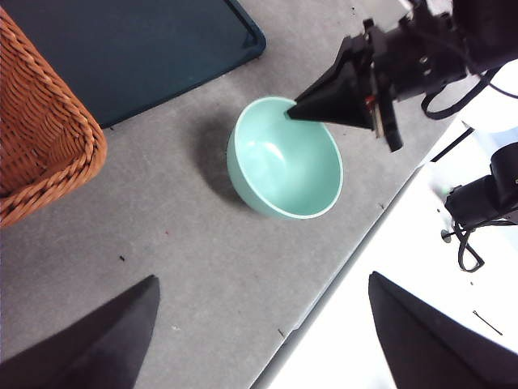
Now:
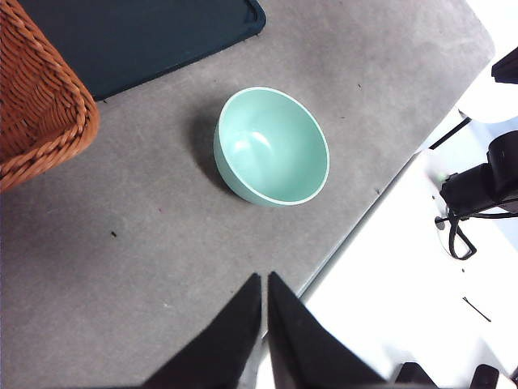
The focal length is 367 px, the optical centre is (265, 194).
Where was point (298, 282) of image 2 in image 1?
[305, 301]
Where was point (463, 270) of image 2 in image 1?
[471, 283]
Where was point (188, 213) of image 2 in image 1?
[195, 235]
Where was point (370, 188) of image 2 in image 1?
[374, 203]
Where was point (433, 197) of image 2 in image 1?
[438, 210]
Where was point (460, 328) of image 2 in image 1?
hidden
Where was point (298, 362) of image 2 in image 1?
on the gripper
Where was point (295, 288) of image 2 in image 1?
[303, 307]
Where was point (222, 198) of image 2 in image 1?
[229, 219]
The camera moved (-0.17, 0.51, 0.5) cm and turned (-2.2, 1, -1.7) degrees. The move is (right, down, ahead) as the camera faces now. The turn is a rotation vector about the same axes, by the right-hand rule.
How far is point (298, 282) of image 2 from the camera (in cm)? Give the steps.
Same point in image 1: (305, 301)
Lens distortion: small
Corrected for the turn = (305, 301) rotated by (2.2, -1, 1.7) degrees = (295, 287)
Shift in y = 287 − 282 = 5 px, too small to triangulate
Depth by eye ≈ 37.3 cm
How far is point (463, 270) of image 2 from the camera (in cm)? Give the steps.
Same point in image 1: (471, 283)
Lens distortion: small
Corrected for the turn = (471, 283) rotated by (2.2, -1, 1.7) degrees = (458, 273)
Shift in x = 458 − 463 = -5 px, too small to triangulate
Depth by eye ≈ 50.1 cm
